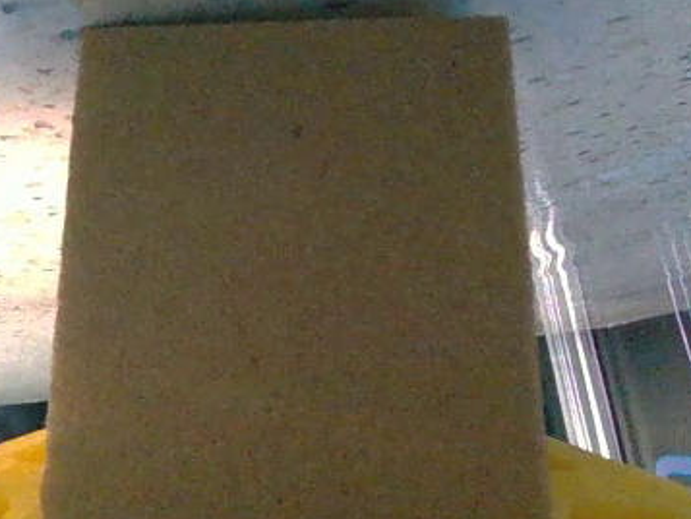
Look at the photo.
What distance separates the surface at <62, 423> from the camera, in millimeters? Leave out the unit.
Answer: 61
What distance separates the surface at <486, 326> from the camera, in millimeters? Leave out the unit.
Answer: 62
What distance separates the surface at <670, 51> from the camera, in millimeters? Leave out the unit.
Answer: 98
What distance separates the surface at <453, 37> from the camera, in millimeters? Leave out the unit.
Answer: 66
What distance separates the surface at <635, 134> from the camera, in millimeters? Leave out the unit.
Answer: 135
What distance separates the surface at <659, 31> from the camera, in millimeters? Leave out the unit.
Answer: 91
